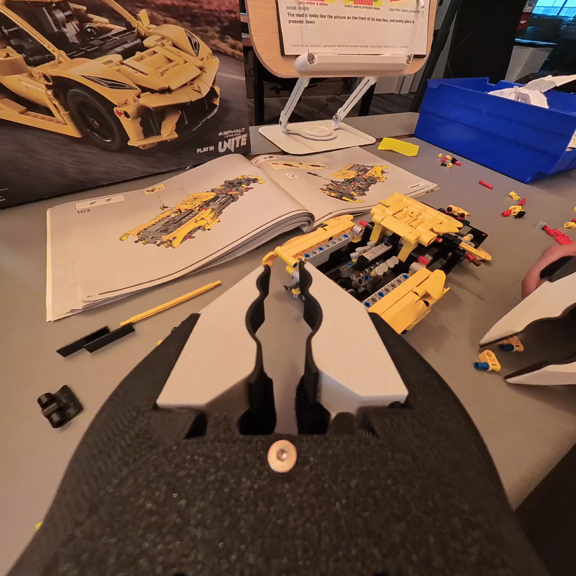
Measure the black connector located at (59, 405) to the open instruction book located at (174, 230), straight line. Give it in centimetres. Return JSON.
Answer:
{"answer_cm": 18.7}
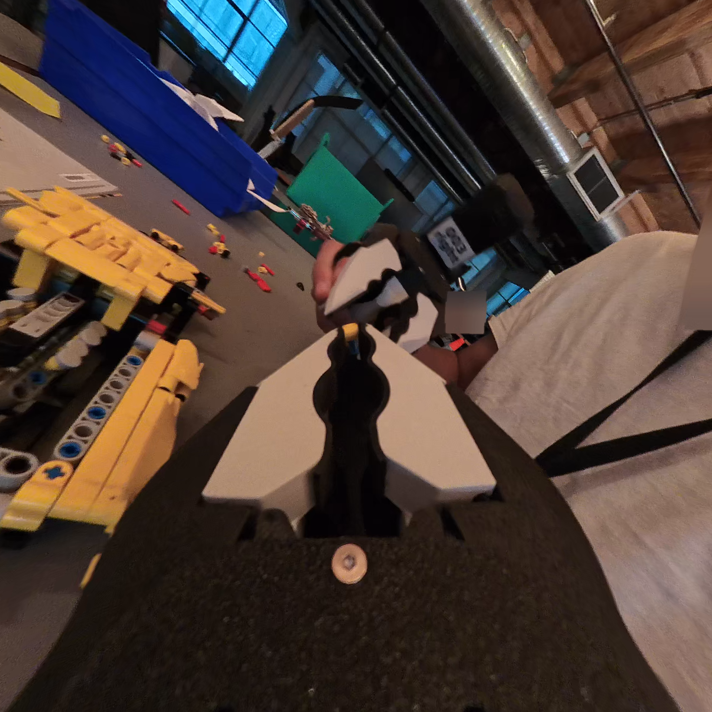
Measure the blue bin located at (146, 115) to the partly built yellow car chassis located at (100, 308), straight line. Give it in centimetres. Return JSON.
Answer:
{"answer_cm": 44.7}
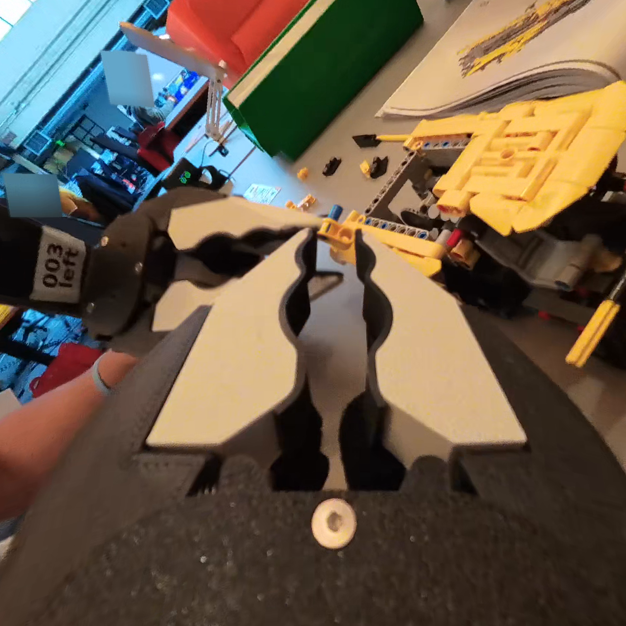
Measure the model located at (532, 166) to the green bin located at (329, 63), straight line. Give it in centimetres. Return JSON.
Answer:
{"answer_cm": 41.4}
